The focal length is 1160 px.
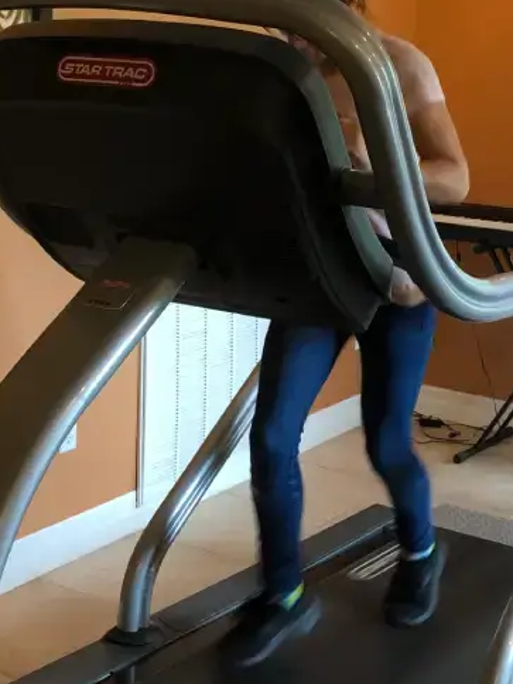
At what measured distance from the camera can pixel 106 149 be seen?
140 centimetres

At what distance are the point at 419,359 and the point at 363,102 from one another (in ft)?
4.27

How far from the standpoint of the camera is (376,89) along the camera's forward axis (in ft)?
4.10

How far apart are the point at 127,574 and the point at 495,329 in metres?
2.40

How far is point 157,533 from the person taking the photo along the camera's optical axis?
8.22ft

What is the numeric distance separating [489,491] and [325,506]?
59cm

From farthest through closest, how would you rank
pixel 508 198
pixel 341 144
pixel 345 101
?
pixel 508 198, pixel 345 101, pixel 341 144

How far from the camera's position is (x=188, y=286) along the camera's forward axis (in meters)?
1.56

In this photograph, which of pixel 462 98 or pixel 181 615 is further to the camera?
pixel 462 98

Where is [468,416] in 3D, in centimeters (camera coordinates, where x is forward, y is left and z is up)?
(464, -84, -29)

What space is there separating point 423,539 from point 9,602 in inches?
41.3

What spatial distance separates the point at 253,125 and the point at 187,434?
2.48 m

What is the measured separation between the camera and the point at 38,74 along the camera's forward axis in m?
1.42

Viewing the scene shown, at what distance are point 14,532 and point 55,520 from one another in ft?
6.34

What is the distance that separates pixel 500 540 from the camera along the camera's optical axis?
347 cm

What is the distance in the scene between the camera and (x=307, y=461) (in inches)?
165

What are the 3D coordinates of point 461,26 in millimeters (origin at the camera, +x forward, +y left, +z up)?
(4398, -801, 1233)

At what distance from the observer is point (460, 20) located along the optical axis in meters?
4.40

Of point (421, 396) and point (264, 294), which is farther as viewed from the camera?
point (421, 396)

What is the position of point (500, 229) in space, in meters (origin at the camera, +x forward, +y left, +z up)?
(2.50, -0.54, 0.24)

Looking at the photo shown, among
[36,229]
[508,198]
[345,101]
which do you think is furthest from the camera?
[508,198]

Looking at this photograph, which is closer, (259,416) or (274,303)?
(274,303)

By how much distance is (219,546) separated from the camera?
11.2 feet
